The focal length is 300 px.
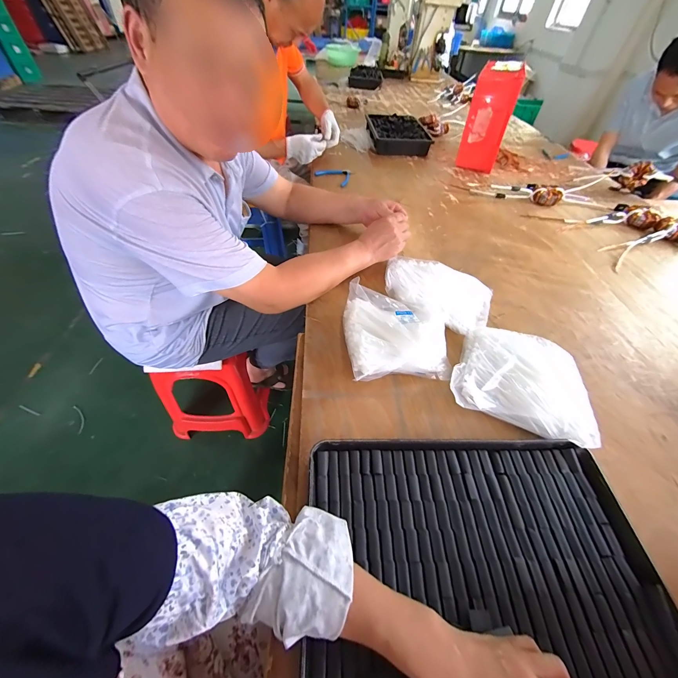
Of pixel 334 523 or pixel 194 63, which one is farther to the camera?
pixel 194 63

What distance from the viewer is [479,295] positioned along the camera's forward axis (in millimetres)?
644

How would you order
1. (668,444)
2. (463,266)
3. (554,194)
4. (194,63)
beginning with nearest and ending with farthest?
1. (194,63)
2. (668,444)
3. (463,266)
4. (554,194)

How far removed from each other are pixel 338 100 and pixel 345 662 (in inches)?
89.70

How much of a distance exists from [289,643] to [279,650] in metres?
0.077

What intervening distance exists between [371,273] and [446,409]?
35.8 cm

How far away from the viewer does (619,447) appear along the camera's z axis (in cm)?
45.1

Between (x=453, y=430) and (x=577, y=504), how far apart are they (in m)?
0.166

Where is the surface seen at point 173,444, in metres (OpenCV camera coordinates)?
(-0.650, 0.413, 1.179)

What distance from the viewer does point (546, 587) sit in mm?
320

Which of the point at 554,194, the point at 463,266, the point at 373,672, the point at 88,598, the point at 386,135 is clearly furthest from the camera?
the point at 386,135

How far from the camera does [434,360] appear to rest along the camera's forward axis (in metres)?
0.524

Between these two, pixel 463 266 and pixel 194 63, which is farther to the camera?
pixel 463 266

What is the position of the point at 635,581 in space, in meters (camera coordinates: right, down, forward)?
(0.322, 0.264, 0.328)

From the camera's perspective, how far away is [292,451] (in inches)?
17.65

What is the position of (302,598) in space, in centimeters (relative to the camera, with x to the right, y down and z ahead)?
(-3.2, 23.0, 26.7)

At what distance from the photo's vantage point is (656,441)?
0.460 meters

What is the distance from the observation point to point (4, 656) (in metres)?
0.138

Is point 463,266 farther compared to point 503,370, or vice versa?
point 463,266

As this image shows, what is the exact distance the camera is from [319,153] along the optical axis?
111.7 centimetres

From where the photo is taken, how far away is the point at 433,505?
14.86 inches

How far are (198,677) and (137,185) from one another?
0.610 m

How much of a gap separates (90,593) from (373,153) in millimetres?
1463
